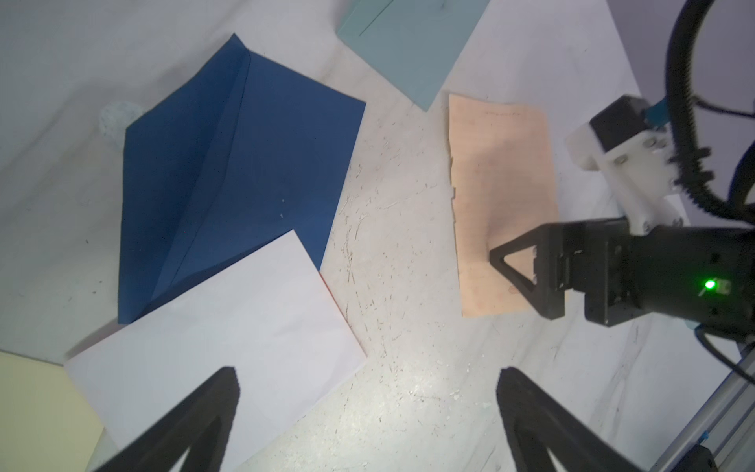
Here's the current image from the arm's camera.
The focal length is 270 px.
Which side should the gripper move toward to decrease its distance from the dark blue envelope?
[a] left
[b] right
[a] left

To decrease the distance from the dark blue envelope, which vertical direction in the image should the gripper take?
[a] down
[b] up
[b] up

